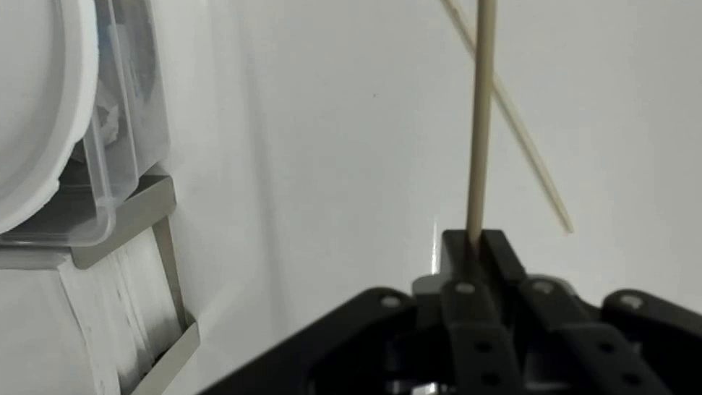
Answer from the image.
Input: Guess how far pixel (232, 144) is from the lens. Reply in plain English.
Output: The camera is separated from pixel (232, 144) by 36.8 cm.
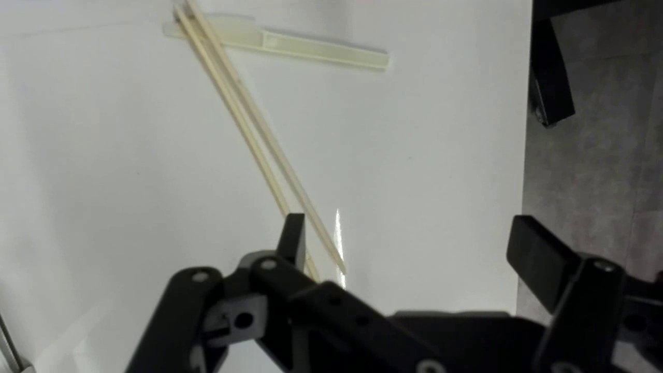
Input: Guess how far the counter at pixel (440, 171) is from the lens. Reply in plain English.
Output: The camera is separated from the counter at pixel (440, 171) by 26.8 cm.
